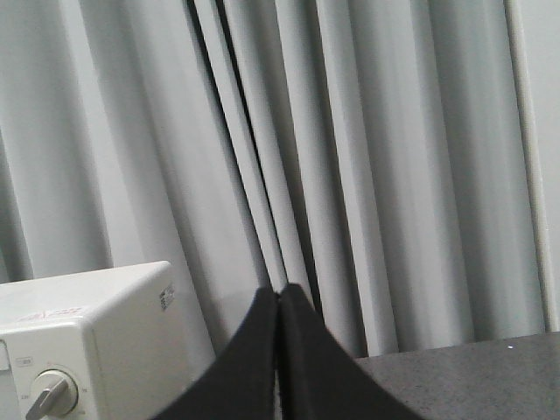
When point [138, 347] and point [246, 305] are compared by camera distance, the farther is point [246, 305].
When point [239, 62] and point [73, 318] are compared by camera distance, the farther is point [239, 62].
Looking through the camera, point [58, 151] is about 0.669 m away.
